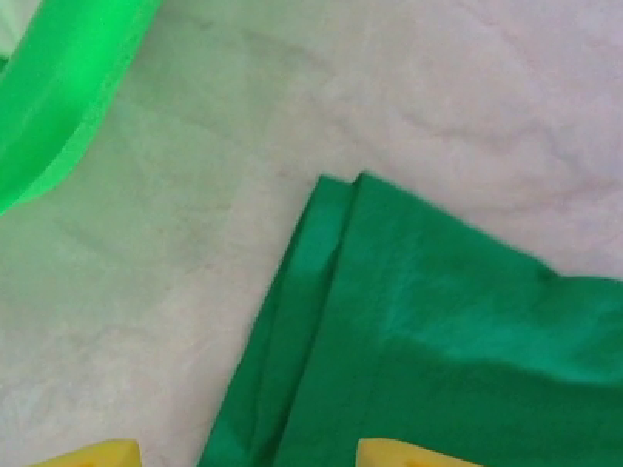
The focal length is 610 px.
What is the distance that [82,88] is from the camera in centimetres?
10.5

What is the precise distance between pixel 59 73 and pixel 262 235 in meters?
0.10

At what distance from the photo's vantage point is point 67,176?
0.639 ft

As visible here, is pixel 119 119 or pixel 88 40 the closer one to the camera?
pixel 88 40

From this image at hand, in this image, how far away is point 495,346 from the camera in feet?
0.61

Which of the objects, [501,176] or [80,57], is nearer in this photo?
[80,57]

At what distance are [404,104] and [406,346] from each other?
0.258 feet

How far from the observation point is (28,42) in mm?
102

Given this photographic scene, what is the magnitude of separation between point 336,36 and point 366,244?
2.92 inches

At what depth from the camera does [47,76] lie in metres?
0.10

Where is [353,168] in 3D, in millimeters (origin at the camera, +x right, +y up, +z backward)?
(13, 21, -200)

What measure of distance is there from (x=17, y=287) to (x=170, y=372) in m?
0.06

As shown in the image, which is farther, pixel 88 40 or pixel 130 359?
pixel 130 359

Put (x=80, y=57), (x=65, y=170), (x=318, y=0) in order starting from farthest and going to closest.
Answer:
(x=318, y=0)
(x=65, y=170)
(x=80, y=57)

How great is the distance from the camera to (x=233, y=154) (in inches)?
7.82

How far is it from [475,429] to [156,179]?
4.95 inches

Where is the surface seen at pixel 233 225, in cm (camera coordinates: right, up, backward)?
(-2.5, 0.2, -19.5)

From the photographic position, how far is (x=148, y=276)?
7.51 inches

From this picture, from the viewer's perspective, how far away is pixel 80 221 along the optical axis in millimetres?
193

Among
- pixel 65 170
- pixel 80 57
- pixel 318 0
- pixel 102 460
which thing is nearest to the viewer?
pixel 102 460

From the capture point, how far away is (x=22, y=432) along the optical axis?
0.592 ft

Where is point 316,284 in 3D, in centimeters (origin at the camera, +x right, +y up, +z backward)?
(0.1, -1.6, -18.7)

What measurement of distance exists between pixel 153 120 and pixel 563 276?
14.0 cm
